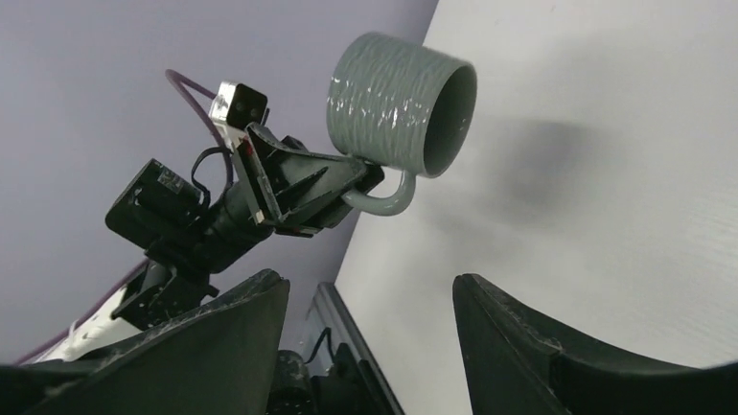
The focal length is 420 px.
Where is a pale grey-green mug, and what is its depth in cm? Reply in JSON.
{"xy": [401, 107], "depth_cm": 28.0}
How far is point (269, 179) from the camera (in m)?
0.35
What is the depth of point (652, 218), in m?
0.27
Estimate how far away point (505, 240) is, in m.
0.39
